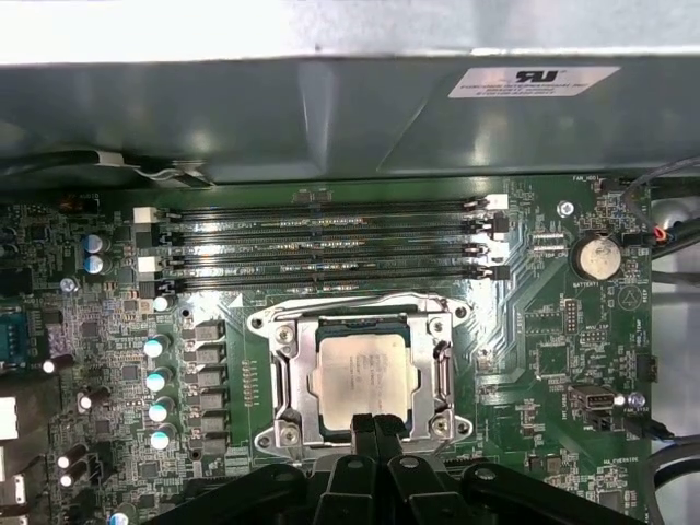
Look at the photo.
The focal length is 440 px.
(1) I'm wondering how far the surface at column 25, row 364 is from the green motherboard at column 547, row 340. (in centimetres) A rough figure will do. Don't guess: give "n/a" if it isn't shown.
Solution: roughly 24cm
